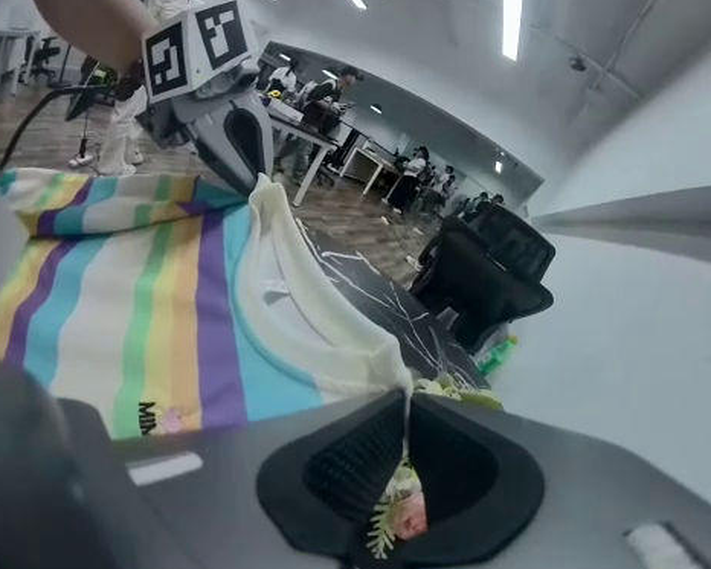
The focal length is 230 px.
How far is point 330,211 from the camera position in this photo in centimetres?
282.3

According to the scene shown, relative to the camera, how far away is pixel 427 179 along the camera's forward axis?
4234 millimetres

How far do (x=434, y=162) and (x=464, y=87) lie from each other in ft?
5.07

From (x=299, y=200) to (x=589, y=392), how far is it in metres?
2.61

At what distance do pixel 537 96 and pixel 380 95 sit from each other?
118.56 inches

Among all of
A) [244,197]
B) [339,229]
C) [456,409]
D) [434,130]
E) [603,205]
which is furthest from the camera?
[434,130]

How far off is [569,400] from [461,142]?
4.61 meters

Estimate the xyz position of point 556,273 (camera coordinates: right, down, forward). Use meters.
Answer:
(1.353, -0.069, 1.192)

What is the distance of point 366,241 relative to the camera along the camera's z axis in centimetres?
263.8

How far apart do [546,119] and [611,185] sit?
265.0 centimetres

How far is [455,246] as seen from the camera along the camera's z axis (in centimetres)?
81.0

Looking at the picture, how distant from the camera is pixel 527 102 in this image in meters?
2.24

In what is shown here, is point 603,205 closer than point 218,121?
No

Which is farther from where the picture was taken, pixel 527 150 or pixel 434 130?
pixel 434 130

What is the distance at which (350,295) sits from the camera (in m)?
0.37

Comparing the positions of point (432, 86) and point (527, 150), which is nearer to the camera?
point (527, 150)

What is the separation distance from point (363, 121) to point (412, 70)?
5.054 feet

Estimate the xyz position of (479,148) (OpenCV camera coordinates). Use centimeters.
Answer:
(222.9, -260.2, 350.9)

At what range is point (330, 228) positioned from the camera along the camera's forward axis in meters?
2.42

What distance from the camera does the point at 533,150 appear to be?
8.132 feet

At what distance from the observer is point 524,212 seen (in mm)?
2952

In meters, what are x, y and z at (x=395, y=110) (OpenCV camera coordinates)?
(0.658, -3.521, 3.942)

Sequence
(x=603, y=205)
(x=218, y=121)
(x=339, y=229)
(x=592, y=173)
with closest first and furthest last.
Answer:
(x=218, y=121)
(x=603, y=205)
(x=592, y=173)
(x=339, y=229)
